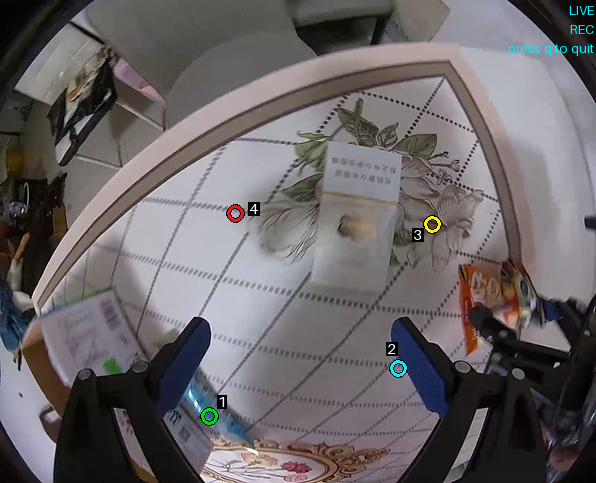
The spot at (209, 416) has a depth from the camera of 19 cm.
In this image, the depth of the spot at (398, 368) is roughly 18 cm.
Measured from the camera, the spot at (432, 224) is 16 cm away.
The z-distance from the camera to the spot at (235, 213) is 17 cm.
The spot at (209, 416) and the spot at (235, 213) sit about 22 cm from each other.
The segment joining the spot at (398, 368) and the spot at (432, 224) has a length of 13 cm.
